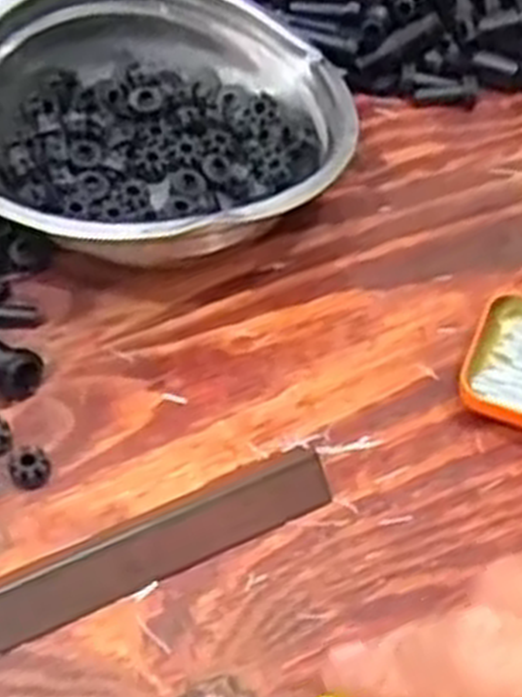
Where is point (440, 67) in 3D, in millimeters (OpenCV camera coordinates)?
(112, -172, 706)

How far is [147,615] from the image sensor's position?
47.9 centimetres

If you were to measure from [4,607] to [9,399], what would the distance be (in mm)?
113

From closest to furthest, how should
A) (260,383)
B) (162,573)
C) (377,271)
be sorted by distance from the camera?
(162,573) < (260,383) < (377,271)

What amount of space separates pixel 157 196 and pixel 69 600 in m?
0.242

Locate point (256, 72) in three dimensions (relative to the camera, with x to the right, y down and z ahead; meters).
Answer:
(-0.002, -0.158, 0.672)

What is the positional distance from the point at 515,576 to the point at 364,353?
0.346 meters

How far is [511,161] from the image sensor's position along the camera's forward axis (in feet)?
2.223

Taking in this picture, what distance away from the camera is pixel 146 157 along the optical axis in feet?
2.086

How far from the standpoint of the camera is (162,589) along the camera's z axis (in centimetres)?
48.8

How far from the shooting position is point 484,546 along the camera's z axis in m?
0.507

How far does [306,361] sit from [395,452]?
2.76 inches

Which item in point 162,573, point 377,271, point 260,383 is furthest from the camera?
point 377,271

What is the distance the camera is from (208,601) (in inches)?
19.07

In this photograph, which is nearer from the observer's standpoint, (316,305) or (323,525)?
(323,525)

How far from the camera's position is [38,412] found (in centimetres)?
54.7

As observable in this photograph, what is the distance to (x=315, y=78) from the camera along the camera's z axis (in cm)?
65.3

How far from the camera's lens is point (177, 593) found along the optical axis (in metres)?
0.487

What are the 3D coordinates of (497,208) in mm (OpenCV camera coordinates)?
(138, -80, 651)

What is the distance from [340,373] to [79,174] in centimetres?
18.1

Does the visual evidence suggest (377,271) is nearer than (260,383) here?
No

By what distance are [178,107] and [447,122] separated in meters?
0.167

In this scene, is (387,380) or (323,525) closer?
(323,525)
